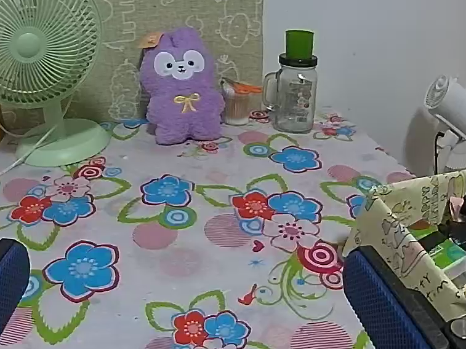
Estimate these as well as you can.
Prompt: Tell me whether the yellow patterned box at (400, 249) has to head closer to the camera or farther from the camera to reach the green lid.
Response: farther

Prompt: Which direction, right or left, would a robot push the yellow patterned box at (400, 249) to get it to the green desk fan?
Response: left

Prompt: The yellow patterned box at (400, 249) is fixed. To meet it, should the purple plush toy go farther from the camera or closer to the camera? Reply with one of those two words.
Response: closer

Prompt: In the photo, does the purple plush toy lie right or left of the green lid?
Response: left

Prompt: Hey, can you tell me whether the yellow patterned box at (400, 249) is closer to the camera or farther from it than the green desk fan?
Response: closer

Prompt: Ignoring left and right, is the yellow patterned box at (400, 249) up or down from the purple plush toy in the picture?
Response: down

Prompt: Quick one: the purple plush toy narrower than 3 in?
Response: no

